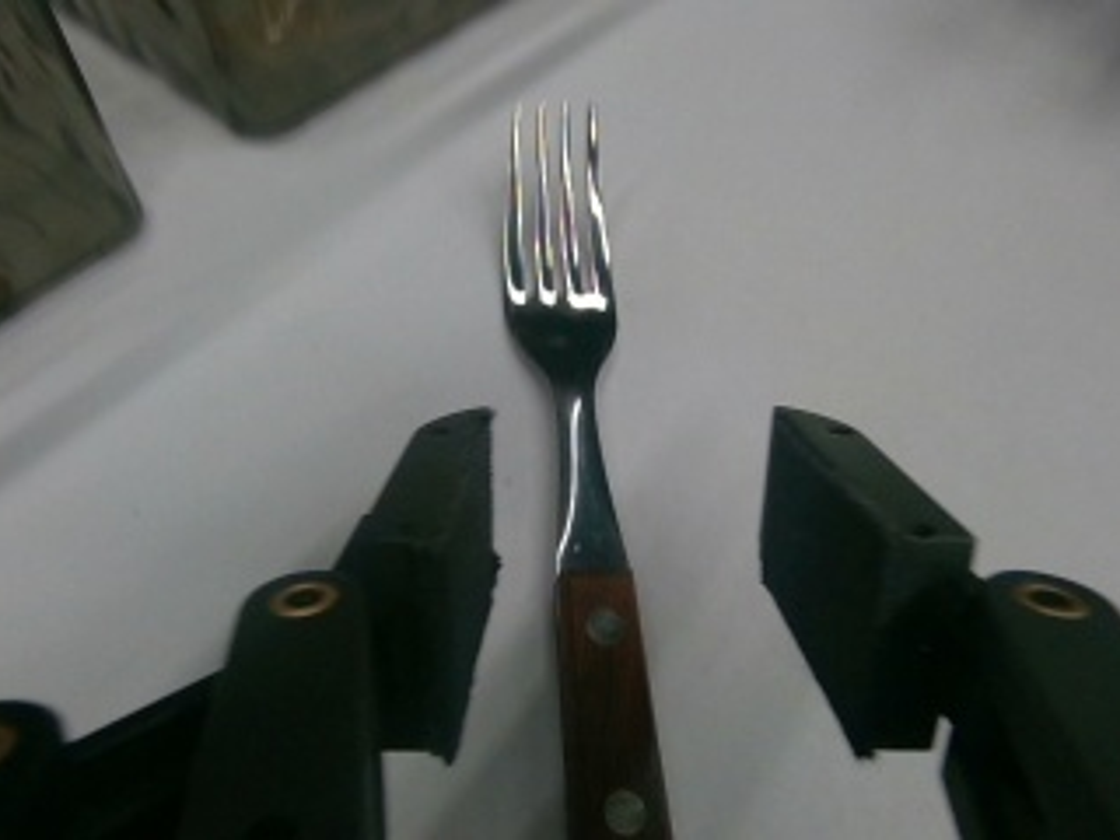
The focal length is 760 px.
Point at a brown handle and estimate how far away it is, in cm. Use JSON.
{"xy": [610, 761], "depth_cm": 11.1}
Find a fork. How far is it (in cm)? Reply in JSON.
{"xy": [561, 295], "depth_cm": 16.7}
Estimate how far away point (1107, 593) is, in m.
0.144
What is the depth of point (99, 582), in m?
0.126
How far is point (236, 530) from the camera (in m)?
0.134
